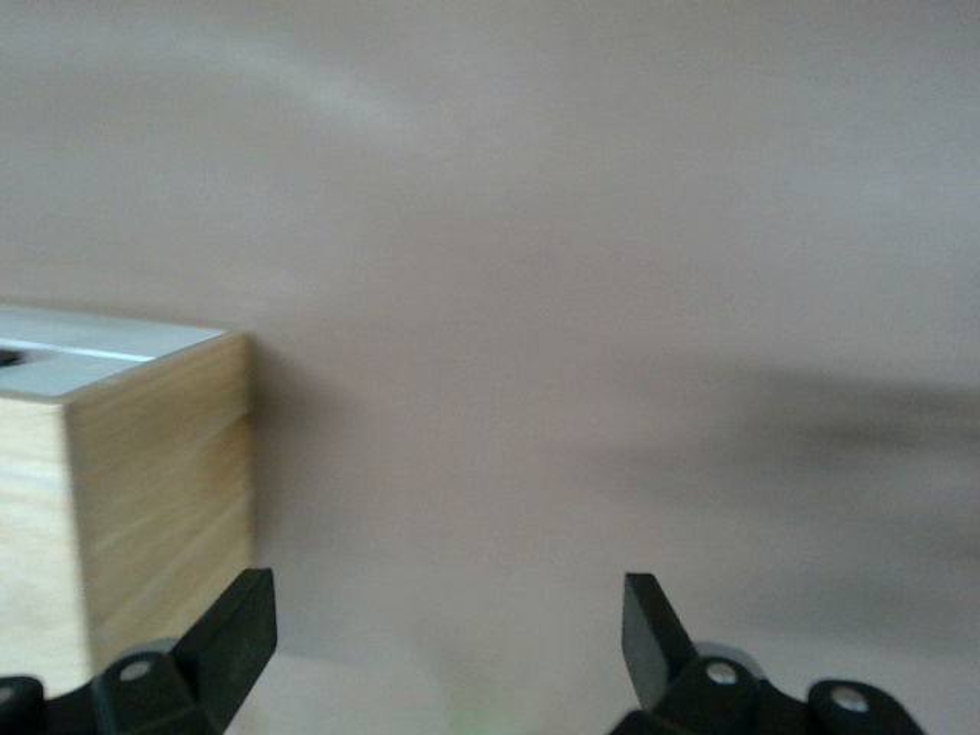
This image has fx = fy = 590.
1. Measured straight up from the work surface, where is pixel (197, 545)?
It's 8.9 cm up.
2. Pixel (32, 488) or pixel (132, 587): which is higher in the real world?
Pixel (32, 488) is higher.
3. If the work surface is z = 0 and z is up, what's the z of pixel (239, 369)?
Its height is 1.7 cm.
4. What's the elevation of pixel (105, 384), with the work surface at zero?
Its height is 16.7 cm.
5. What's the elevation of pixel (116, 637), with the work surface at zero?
It's 18.0 cm up.
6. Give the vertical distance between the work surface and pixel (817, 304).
It's 0.0 cm up.
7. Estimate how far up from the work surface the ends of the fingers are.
I'd estimate 34.0 cm.
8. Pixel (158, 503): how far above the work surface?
It's 12.9 cm up.
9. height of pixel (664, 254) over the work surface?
Its height is 0.0 cm.
